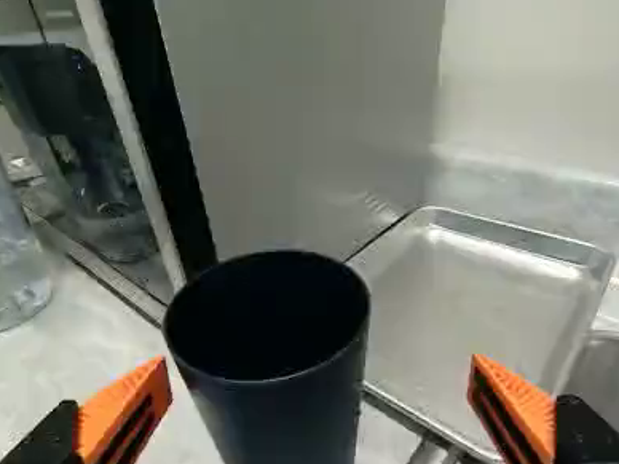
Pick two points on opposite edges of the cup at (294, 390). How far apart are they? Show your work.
Physical size ≈ 7.4 cm
Edge pixels: (209, 431), (364, 357)
Apparent size = √((364 − 209)² + (431 − 357)²) = 172 px
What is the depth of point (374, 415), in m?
0.311
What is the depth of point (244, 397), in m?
0.139
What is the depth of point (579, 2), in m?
0.387
